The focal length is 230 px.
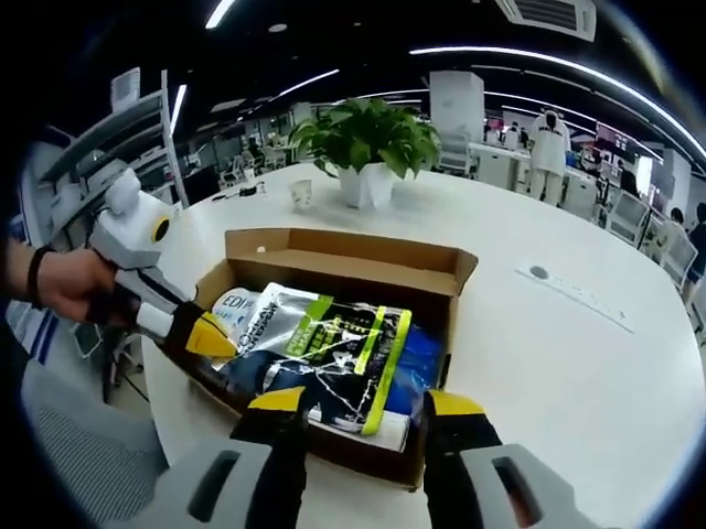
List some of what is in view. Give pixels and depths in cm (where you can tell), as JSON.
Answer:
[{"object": "cardboard shoe box", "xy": [353, 269]}, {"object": "potted plant", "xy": [370, 138], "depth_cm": 46.4}, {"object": "small cup", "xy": [300, 195], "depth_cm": 61.2}, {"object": "round table", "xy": [553, 365], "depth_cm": 20.4}]

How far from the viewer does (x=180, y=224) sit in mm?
789

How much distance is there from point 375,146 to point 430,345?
0.47 meters

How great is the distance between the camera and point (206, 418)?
185 millimetres

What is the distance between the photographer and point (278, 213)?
2.134 ft

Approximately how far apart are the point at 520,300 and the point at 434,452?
319 millimetres

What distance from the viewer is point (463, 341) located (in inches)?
10.09

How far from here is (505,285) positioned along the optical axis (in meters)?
0.33

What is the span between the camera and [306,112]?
4734mm

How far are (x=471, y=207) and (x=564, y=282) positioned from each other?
1.175ft

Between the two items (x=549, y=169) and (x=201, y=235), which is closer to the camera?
(x=201, y=235)

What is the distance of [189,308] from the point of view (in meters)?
0.17

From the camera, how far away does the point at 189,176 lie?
165.5 cm

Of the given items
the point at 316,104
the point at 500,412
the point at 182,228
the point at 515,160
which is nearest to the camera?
the point at 500,412

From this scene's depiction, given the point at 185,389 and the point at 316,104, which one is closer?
the point at 185,389

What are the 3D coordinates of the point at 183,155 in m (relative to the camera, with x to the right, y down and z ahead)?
(-4.431, -3.144, 3.746)

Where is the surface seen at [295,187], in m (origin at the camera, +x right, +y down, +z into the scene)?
(-0.199, -0.276, 0.606)

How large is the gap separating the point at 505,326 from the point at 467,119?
17.992ft
